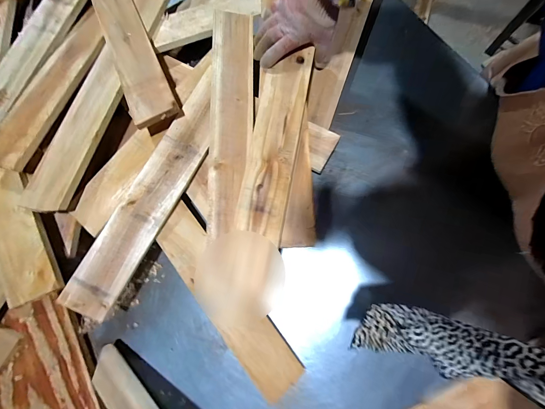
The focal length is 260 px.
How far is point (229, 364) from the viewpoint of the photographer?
462 millimetres

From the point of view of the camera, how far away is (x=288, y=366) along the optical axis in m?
0.439

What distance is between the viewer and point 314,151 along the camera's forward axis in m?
0.501

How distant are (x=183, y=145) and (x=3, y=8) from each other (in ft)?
1.795

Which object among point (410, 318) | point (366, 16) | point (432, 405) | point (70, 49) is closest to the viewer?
point (410, 318)

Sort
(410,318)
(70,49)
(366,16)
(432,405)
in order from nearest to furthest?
1. (410,318)
2. (432,405)
3. (70,49)
4. (366,16)

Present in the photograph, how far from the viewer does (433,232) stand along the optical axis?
18.83 inches

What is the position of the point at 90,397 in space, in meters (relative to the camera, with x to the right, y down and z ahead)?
(-0.324, 0.344, 0.462)

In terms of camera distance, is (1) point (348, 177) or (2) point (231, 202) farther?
(1) point (348, 177)

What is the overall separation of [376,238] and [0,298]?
2.080 feet

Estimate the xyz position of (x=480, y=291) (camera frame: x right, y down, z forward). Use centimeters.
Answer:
(35.1, 14.7, 44.0)

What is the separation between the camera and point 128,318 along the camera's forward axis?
19.43 inches

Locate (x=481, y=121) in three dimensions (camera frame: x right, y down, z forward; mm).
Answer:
(402, -159, 498)

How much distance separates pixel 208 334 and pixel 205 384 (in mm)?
79

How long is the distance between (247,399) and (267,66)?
0.592 meters

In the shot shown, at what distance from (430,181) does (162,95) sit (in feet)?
1.704

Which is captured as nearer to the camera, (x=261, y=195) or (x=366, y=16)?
(x=261, y=195)

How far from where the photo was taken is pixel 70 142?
468mm

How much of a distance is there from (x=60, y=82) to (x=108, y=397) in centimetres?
56.9

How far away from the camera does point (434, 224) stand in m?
0.481

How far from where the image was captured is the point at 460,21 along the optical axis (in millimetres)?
1346

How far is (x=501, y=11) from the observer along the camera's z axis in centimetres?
129.9

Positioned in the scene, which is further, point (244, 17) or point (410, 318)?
point (244, 17)
